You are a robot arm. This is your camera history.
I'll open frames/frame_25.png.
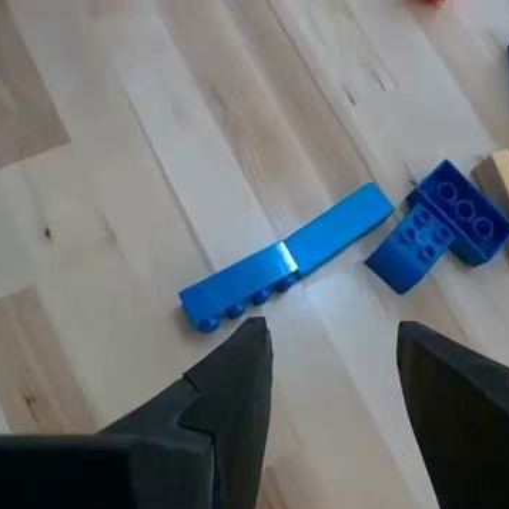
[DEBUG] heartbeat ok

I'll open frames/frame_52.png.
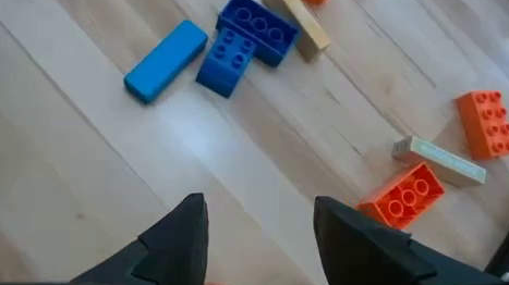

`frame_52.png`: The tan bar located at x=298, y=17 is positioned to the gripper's right.
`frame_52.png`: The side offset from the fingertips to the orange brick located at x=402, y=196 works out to 12.7 cm to the right.
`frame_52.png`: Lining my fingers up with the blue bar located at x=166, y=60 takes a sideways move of 6.3 cm to the left.
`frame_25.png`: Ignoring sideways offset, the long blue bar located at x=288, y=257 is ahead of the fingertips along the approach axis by 15.9 cm.
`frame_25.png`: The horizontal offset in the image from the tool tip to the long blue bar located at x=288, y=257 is 1.5 cm to the left.
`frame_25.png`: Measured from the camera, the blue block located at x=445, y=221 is 28.9 cm away.
